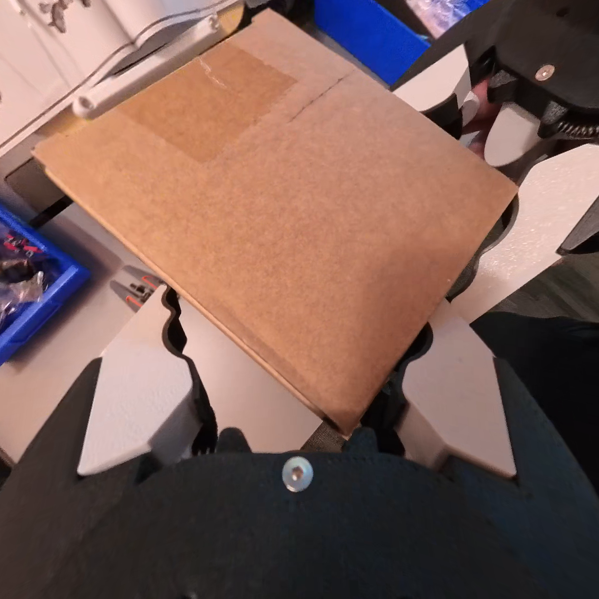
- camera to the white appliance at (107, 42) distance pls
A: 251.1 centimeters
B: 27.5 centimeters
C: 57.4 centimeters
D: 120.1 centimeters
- B
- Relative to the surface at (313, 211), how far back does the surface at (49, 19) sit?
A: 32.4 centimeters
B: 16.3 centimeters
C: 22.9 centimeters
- B
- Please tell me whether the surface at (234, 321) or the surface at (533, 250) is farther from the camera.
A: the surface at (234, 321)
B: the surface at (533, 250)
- B
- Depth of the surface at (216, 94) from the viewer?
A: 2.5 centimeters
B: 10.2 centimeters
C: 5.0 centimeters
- B
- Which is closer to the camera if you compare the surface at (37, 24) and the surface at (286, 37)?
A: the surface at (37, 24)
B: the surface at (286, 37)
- B
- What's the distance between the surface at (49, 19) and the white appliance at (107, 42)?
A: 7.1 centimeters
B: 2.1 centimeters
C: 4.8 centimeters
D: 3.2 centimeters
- C
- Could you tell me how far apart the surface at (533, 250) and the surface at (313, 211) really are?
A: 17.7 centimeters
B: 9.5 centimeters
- B
